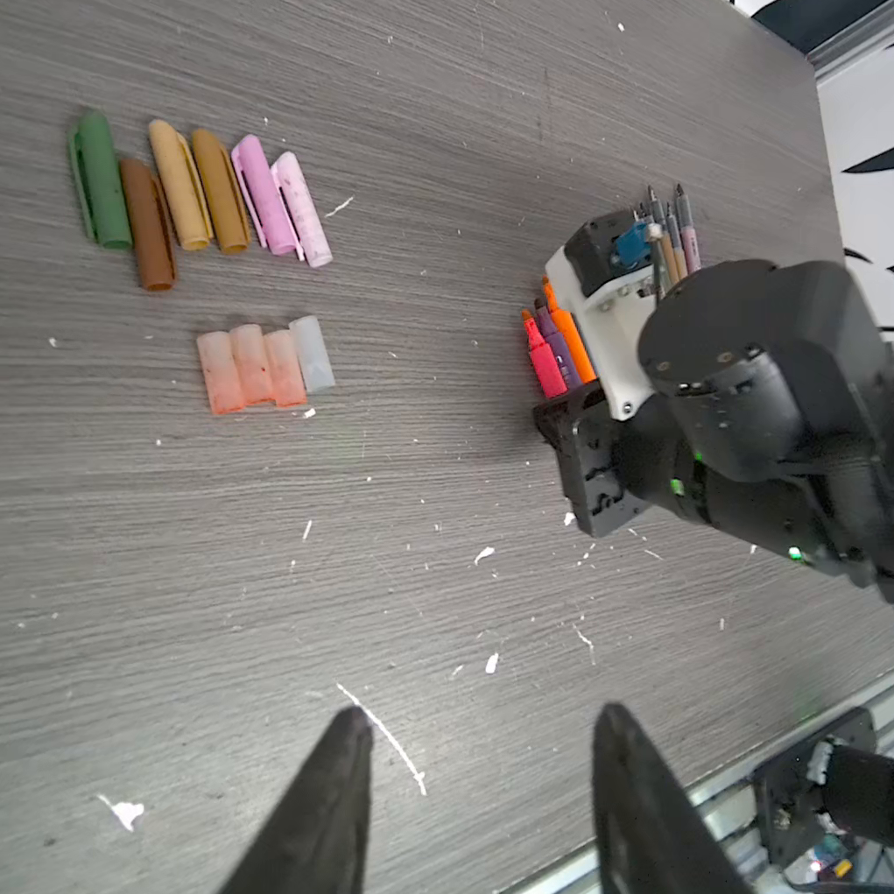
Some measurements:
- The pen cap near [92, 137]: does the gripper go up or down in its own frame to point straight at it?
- Move up.
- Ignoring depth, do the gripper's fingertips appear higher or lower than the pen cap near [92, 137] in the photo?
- The gripper's fingertips are lower in the photo.
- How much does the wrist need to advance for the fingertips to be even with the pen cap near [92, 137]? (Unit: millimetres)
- 233 mm in the pointing direction.
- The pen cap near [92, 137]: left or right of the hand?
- Left, no doubt.
